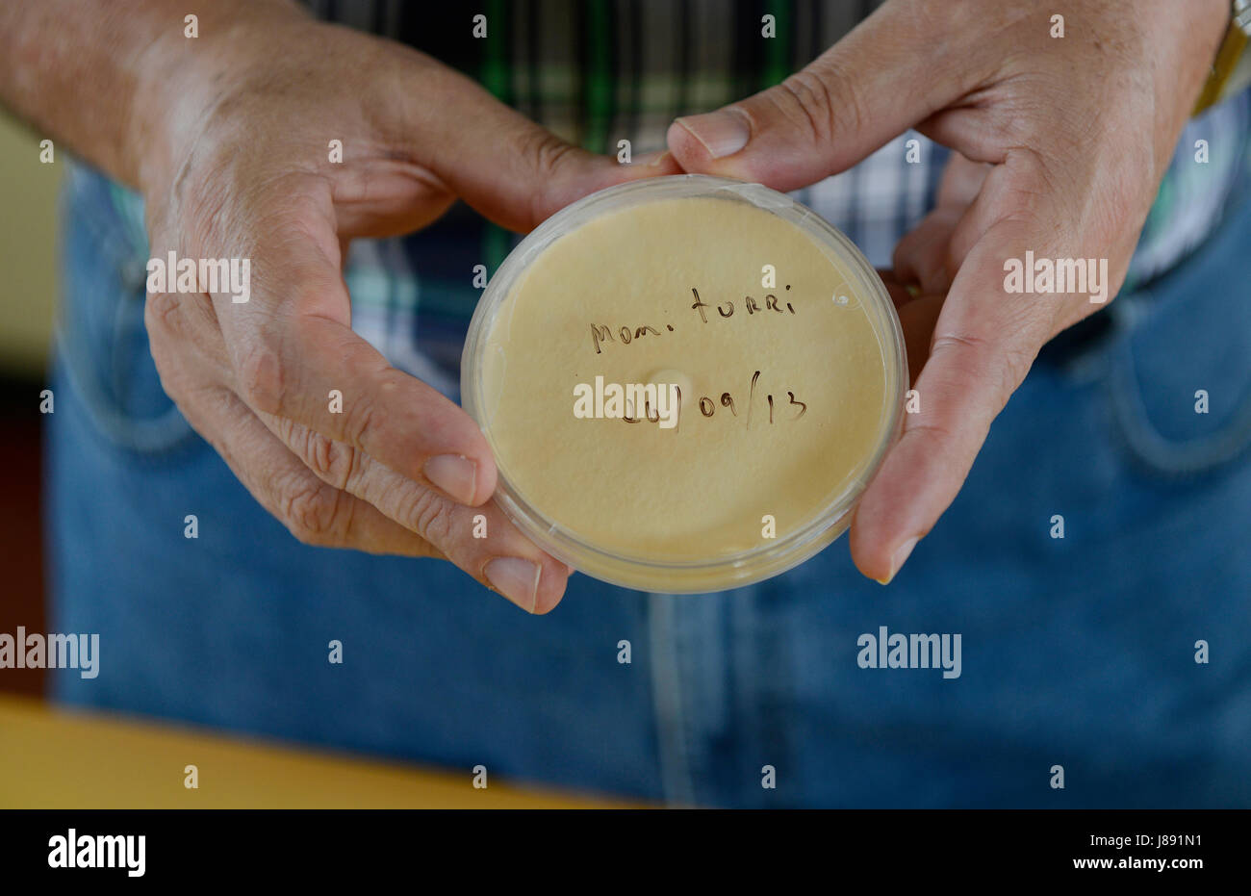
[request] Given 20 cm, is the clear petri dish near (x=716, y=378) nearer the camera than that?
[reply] No.
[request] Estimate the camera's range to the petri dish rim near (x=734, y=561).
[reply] 29.4 cm.
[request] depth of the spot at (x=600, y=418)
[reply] 29.8 cm.
